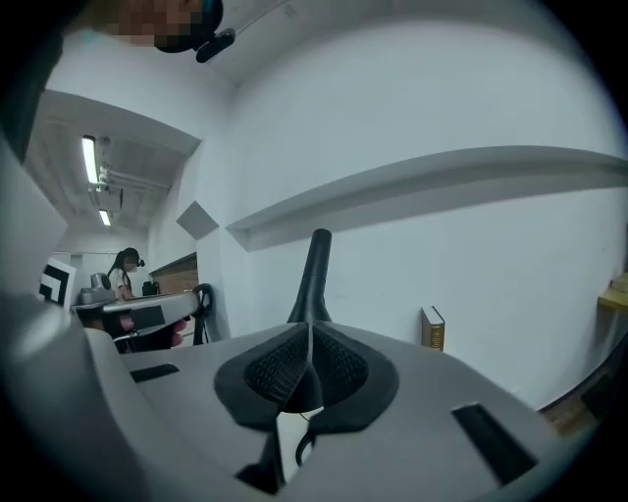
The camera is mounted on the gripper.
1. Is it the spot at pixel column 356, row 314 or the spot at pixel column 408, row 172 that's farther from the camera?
spot at pixel column 356, row 314
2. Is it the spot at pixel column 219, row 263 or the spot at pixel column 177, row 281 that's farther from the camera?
spot at pixel column 177, row 281
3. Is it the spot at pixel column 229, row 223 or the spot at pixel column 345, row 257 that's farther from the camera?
spot at pixel column 229, row 223
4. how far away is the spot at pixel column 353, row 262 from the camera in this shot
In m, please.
0.612
